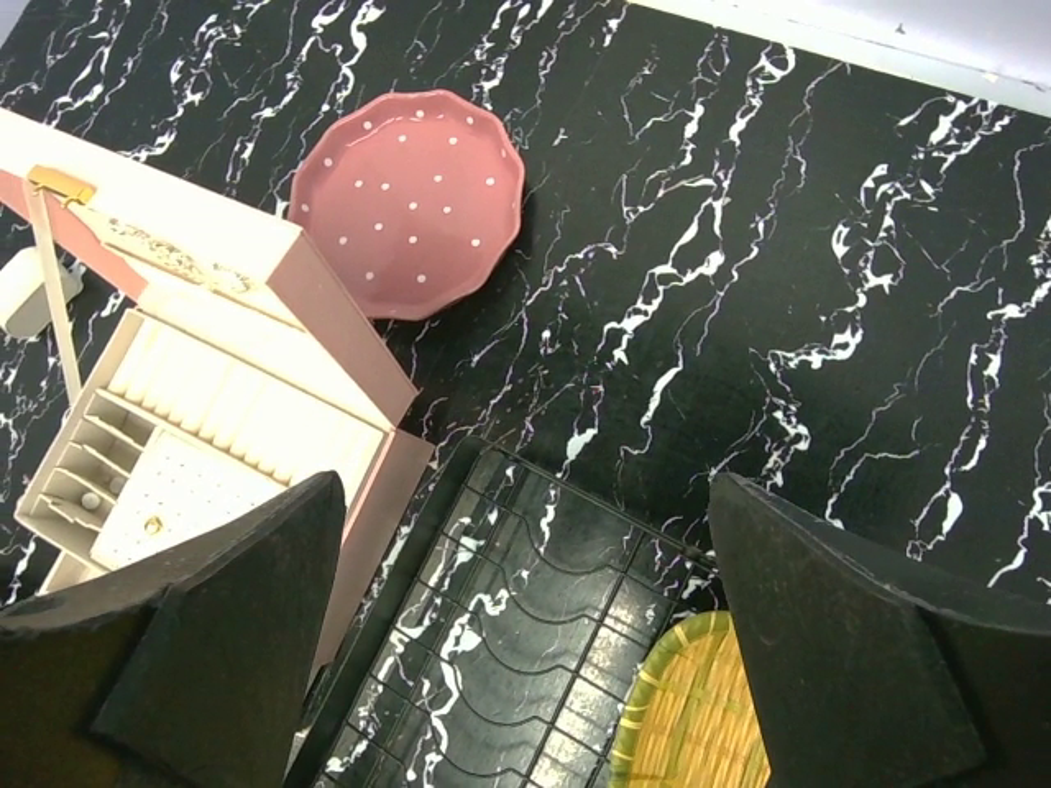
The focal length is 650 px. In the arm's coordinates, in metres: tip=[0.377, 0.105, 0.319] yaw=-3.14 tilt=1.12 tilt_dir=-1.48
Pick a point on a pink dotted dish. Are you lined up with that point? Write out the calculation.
Pink dotted dish: pixel (406, 192)
Going straight down, the gripper lands at: (611, 535)
Gap right in the image ≈ -0.154 m
Gap up in the image ≈ 0.269 m
Image right, in the arm's axes = (cos(yaw), sin(yaw)) = (cos(-3.14), sin(-3.14)) = (-1.000, -0.002)
Image up, in the arm's axes = (-sin(yaw), cos(yaw)) = (0.002, -1.000)
Move = gap right × image right + gap up × image up = -0.154 × (-1.000, -0.002) + 0.269 × (0.002, -1.000) = (0.155, -0.269) m
Target = tip + move = (0.377, 0.105) + (0.155, -0.269) = (0.532, -0.164) m
Distance to move = √(0.155² + (-0.269)²) = 0.310 m
Lined up (within 0.02 m)? 0.310 ≥ 0.02, so no
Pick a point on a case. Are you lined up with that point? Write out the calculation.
Case: pixel (247, 378)
Going straight down, the gripper lands at: (611, 535)
Gap right in the image ≈ -0.242 m
Gap up in the image ≈ 0.105 m
Image right, in the arm's axes = (cos(yaw), sin(yaw)) = (cos(-3.14), sin(-3.14)) = (-1.000, -0.002)
Image up, in the arm's axes = (-sin(yaw), cos(yaw)) = (0.002, -1.000)
Move = gap right × image right + gap up × image up = -0.242 × (-1.000, -0.002) + 0.105 × (0.002, -1.000) = (0.242, -0.105) m
Target = tip + move = (0.377, 0.105) + (0.242, -0.105) = (0.619, 0.000) m
Distance to move = √(0.242² + (-0.105)²) = 0.264 m
Lined up (within 0.02 m)? 0.264 ≥ 0.02, so no
